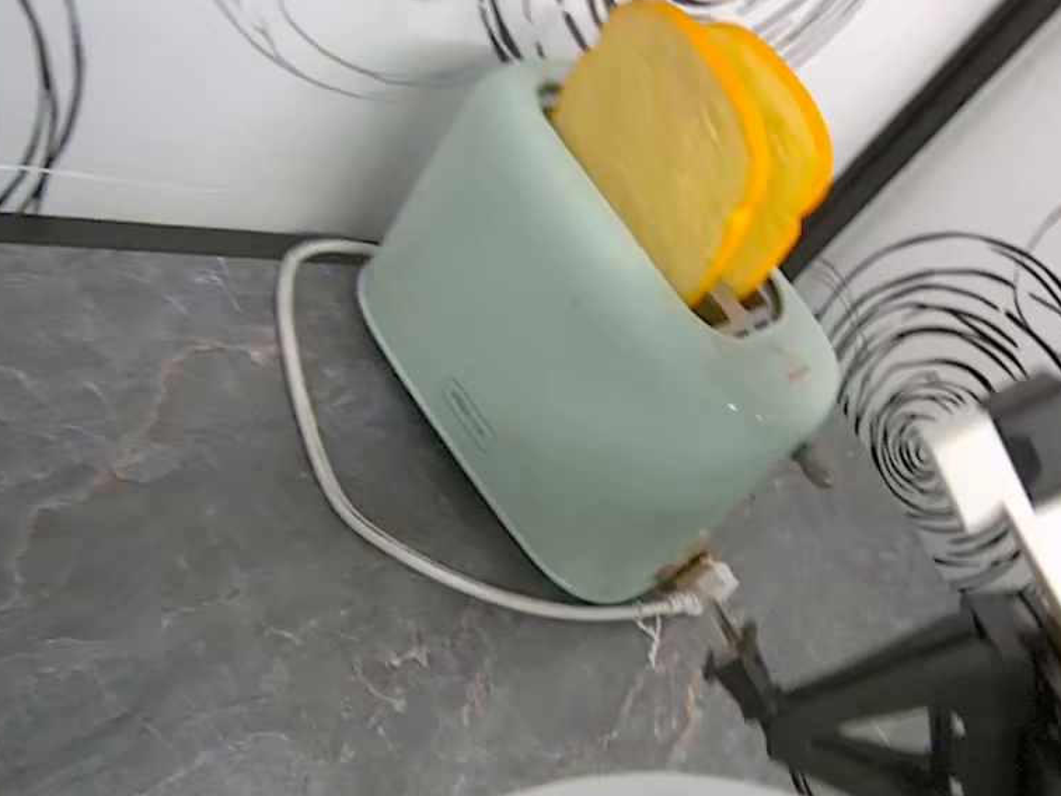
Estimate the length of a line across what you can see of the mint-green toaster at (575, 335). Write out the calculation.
Physical span ≈ 21.9 cm
Opposite edges: (420, 176), (739, 503)
Apparent span = √((739 − 420)² + (503 − 176)²) = 457 px
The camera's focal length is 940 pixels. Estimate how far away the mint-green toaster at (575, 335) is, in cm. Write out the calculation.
Depth = focal length × physical span / apparent span = 940 × 21.9 / 457 = 45.0 cm
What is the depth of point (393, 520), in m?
0.466
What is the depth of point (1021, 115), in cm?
76.6
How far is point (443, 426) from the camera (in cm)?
49.2
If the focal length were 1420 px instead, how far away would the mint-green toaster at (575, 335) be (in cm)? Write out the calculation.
Depth = focal length × physical span / apparent span = 1420 × 21.9 / 457 = 68.0 cm
